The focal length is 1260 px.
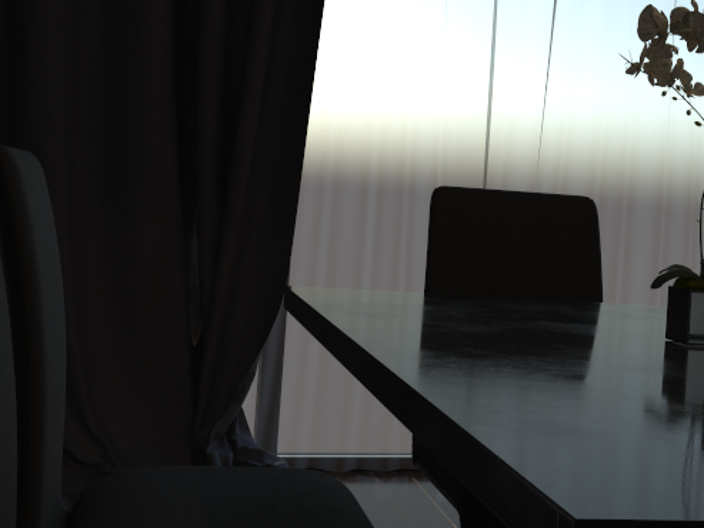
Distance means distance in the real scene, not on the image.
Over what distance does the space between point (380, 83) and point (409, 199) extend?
406 mm

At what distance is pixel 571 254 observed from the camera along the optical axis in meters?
2.66

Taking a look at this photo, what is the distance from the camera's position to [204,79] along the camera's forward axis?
388cm

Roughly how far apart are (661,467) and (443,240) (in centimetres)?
176

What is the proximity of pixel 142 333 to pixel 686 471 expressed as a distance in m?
3.18

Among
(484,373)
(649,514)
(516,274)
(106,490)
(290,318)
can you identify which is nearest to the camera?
(649,514)

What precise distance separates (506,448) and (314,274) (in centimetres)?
328

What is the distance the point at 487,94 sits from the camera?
4.29m

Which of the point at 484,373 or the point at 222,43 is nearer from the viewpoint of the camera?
the point at 484,373

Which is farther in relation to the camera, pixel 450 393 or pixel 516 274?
pixel 516 274

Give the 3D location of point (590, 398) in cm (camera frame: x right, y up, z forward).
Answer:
(22, -12, 116)

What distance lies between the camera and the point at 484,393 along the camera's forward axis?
116 centimetres

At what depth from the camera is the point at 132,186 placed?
385 centimetres

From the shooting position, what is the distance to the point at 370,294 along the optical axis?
221 centimetres

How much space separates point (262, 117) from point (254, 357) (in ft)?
2.48

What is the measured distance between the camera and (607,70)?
4378 millimetres

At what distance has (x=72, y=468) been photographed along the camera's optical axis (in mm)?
3752

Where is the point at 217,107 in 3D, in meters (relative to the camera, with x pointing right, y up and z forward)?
(-0.42, 0.49, 3.91)

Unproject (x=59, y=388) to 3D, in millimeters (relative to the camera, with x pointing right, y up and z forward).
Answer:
(-399, -169, 1766)

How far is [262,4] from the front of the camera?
3872 mm

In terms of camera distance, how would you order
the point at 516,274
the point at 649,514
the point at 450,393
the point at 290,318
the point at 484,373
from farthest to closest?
1. the point at 290,318
2. the point at 516,274
3. the point at 484,373
4. the point at 450,393
5. the point at 649,514

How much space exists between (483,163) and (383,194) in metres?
0.37

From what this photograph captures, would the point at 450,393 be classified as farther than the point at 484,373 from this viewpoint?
No
